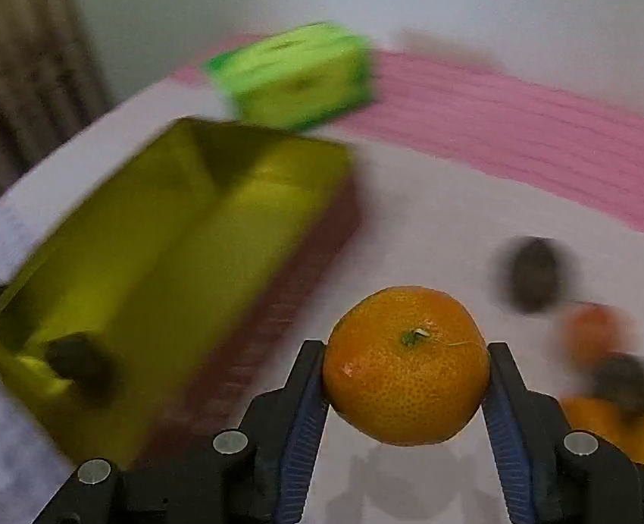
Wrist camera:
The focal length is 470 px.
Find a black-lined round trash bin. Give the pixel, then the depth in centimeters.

Not in view

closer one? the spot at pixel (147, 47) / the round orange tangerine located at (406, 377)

round orange tangerine located at (406, 377)

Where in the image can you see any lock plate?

No lock plate visible

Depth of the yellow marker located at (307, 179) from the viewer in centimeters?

No yellow marker in view

